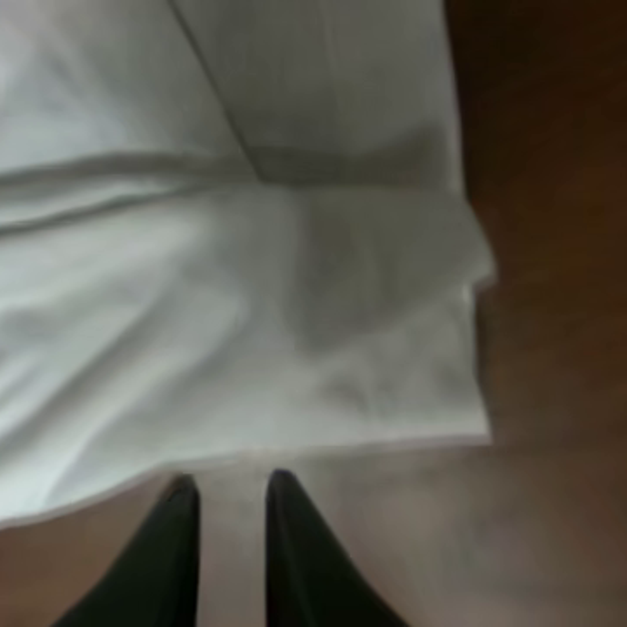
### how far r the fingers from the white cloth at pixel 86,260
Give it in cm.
7.8

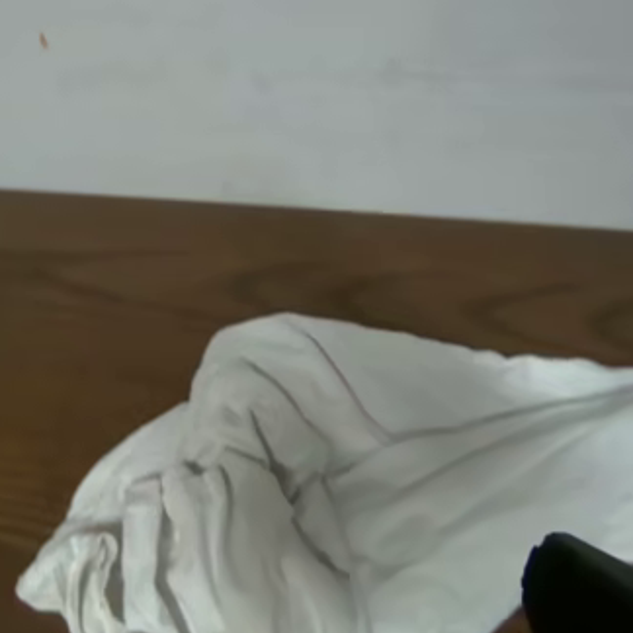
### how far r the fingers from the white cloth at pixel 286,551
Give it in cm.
33.0

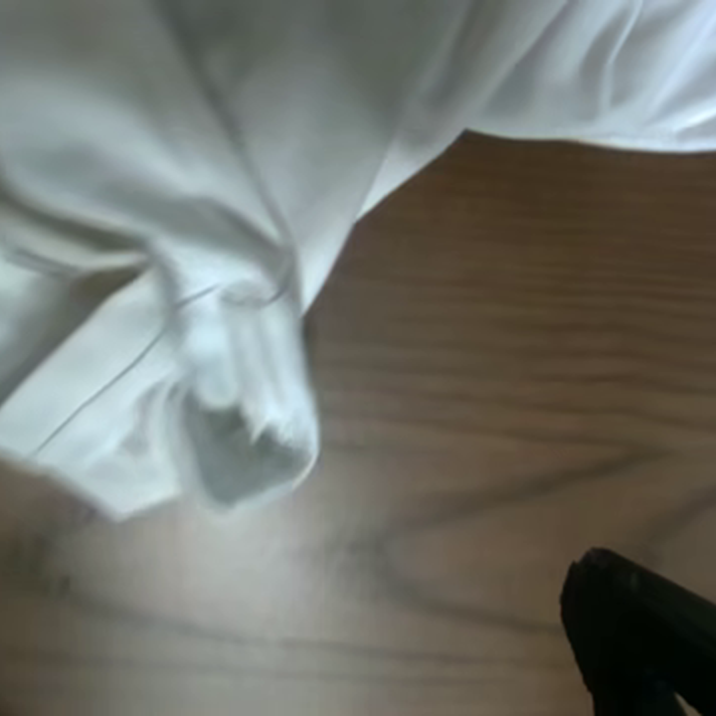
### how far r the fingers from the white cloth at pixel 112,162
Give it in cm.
11.6

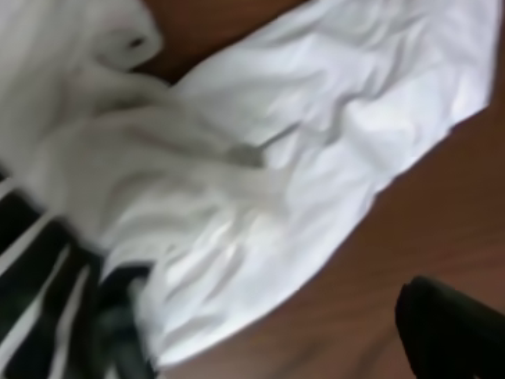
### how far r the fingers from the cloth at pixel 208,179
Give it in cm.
15.7

